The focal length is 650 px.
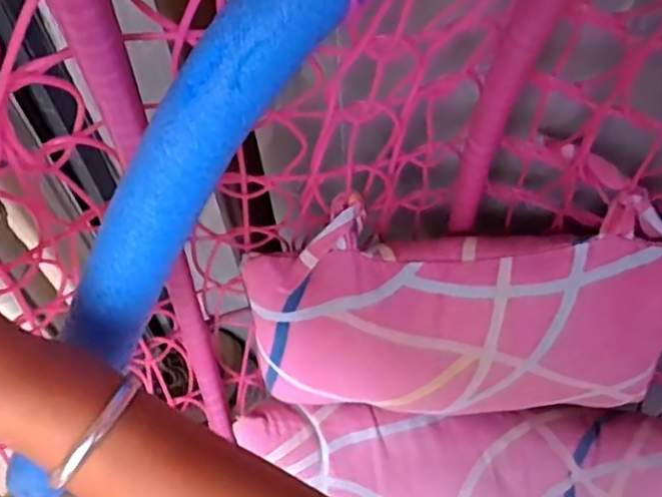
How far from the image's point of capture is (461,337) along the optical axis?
486 millimetres

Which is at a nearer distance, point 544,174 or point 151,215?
point 151,215

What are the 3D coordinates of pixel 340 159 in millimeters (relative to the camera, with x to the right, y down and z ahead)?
(8, -80, 588)

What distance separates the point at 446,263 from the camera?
18.50 inches

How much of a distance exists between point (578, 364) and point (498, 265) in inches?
4.18

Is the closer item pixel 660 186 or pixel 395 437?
pixel 660 186

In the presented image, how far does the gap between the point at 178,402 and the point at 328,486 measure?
0.155 meters

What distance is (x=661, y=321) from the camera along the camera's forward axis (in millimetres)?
457

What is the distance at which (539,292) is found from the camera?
1.520 ft

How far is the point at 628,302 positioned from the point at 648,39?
22.3cm

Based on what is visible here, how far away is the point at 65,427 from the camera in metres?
0.257

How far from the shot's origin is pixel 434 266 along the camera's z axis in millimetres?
472

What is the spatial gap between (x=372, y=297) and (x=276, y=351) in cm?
9.3

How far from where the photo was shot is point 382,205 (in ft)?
1.567

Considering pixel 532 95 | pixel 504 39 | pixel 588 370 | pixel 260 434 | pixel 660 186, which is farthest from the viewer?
pixel 260 434

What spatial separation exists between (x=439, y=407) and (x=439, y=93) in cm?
27.6

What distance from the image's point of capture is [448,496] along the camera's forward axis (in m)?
0.583

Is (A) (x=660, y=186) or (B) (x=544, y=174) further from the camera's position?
(B) (x=544, y=174)

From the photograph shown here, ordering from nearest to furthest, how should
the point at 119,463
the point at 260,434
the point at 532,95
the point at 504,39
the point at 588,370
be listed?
the point at 119,463 < the point at 504,39 < the point at 532,95 < the point at 588,370 < the point at 260,434

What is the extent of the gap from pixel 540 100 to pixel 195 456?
0.880ft

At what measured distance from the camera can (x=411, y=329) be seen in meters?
0.485

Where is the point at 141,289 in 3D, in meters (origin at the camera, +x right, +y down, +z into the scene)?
(-0.087, 0.019, 0.300)

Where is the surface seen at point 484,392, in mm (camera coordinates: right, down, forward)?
(122, 114, 516)
